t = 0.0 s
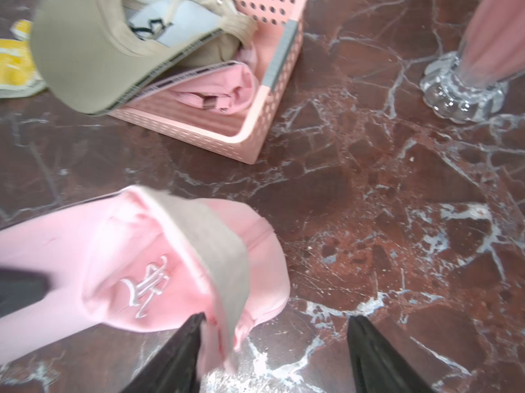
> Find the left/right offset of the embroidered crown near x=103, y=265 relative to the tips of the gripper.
0.110 m left.
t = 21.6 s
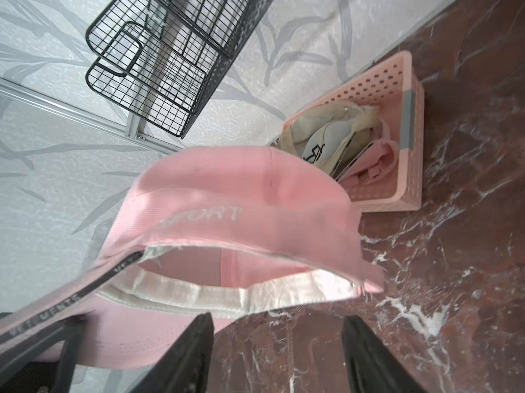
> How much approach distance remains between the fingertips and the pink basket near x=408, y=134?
0.224 m.
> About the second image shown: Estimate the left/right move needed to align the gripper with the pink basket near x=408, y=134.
0.167 m right.
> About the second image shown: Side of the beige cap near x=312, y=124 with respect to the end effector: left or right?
Right.
